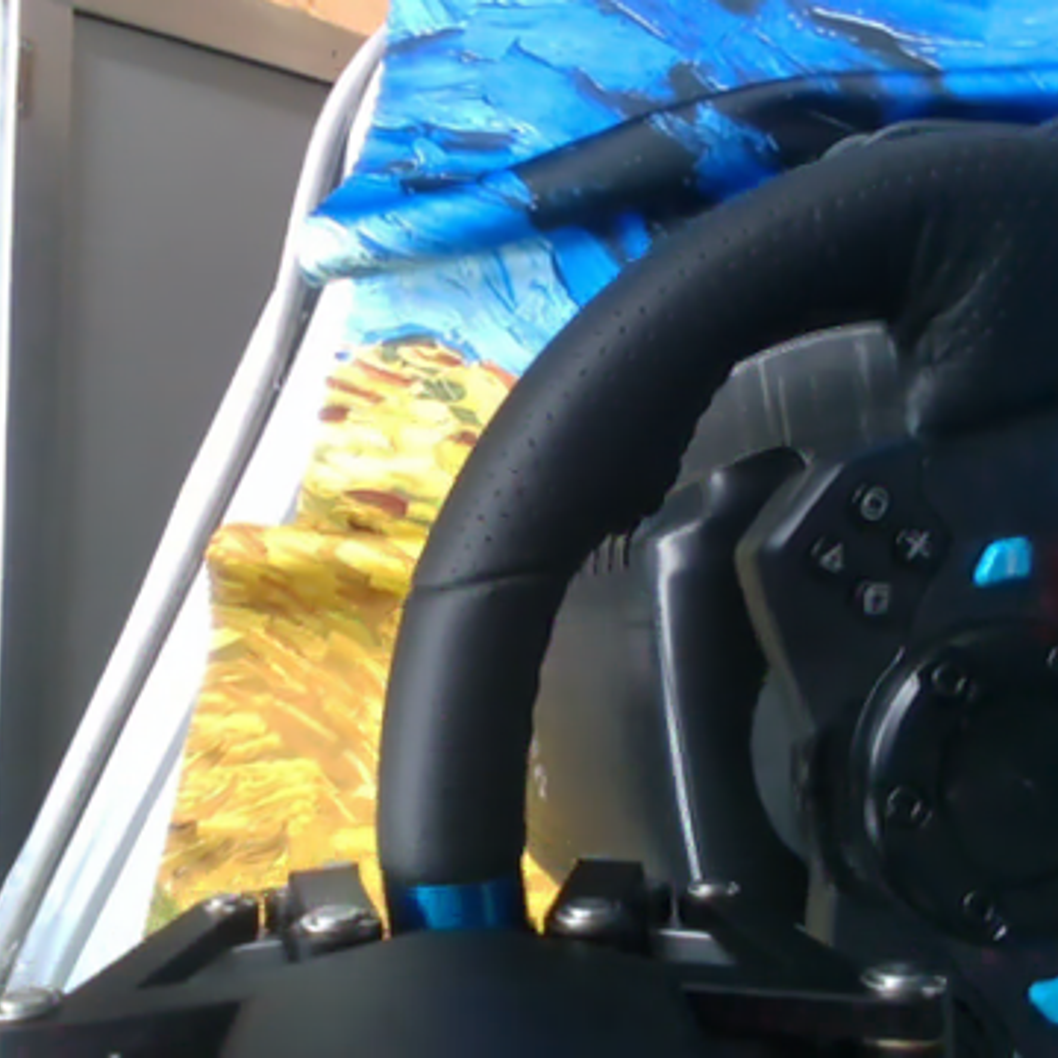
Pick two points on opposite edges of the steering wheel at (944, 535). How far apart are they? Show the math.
True size ≈ 15.8 cm
Opposite edges: (874, 892), (1024, 130)
Size in pixels = √((1024 − 874)² + (892 − 130)²) = 777 px
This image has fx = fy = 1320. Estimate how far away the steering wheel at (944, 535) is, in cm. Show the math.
Distance = focal length × true size / size in pixels = 1320 × 15.8 / 777 = 26.8 cm
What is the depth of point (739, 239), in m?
0.254
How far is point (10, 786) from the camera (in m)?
0.802
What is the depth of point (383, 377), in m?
0.561
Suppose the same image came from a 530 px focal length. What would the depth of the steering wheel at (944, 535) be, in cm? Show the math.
Distance = focal length × true size / size in pixels = 530 × 15.8 / 777 = 10.8 cm
